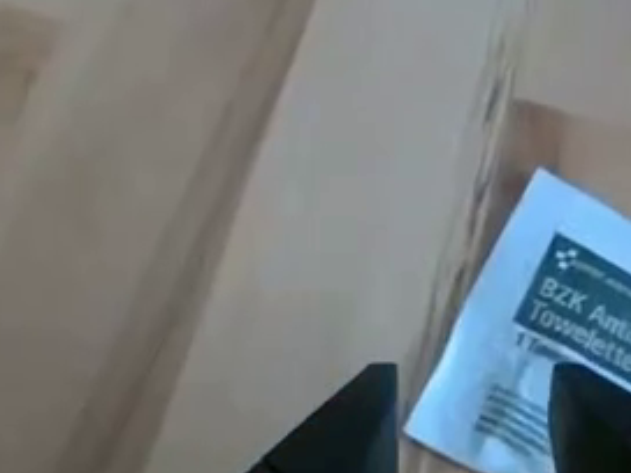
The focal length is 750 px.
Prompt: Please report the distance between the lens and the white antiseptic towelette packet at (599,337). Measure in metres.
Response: 0.127 m

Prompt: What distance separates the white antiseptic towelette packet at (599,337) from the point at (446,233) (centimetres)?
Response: 3.3 cm

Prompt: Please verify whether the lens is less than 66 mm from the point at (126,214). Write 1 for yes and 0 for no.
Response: 0

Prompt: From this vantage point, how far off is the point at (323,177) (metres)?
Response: 0.141 m

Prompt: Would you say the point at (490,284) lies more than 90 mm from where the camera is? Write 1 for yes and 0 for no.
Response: 1

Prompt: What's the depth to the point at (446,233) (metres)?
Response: 0.137 m

